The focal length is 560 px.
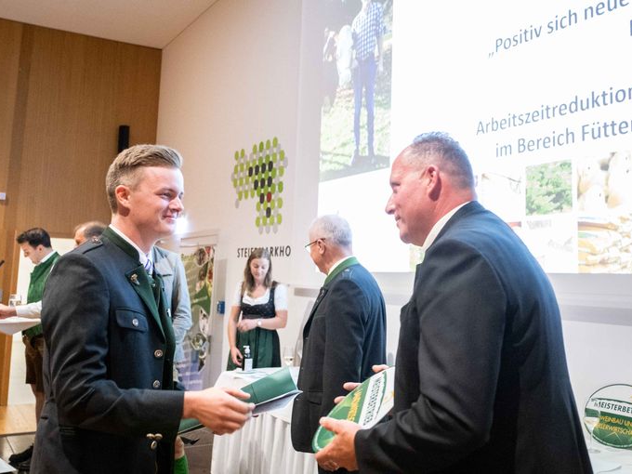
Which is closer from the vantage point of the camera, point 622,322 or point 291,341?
point 622,322

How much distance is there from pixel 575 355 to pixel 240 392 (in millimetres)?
1659

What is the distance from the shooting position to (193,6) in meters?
7.33

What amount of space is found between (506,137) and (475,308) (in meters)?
1.77

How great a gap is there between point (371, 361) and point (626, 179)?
132 centimetres

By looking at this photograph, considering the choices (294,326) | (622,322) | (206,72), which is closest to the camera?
(622,322)

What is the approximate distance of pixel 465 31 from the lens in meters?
2.99

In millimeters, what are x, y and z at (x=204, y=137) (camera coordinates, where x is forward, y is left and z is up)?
(7064, 1394, 1245)

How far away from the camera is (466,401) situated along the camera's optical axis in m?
1.08

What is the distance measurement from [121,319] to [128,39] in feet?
26.4

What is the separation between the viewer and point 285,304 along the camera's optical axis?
4.68 metres

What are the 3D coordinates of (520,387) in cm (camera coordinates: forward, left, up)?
(118, -43, -32)

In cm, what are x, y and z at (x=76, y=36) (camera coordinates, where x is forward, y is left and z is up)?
(817, 342, 287)

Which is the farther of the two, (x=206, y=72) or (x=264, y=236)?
(x=206, y=72)

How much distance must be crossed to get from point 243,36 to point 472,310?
5793 millimetres

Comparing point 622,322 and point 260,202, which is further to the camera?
point 260,202

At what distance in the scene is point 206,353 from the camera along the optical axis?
618 cm

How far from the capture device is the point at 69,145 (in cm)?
797

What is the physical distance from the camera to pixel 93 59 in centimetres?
824

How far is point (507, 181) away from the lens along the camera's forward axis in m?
2.66

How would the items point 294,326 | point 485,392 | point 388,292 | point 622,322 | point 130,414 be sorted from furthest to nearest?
1. point 294,326
2. point 388,292
3. point 622,322
4. point 130,414
5. point 485,392

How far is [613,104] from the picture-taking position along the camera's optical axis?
221 cm

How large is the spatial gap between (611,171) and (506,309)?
4.54 ft
